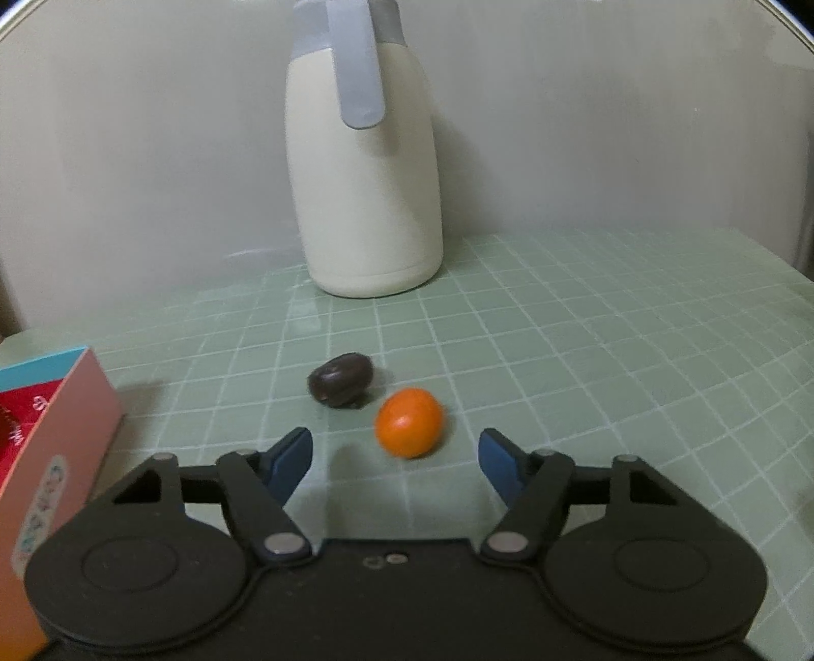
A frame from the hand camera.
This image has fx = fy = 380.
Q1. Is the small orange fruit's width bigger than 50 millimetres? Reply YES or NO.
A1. NO

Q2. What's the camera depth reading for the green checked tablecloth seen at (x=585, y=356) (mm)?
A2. 222 millimetres

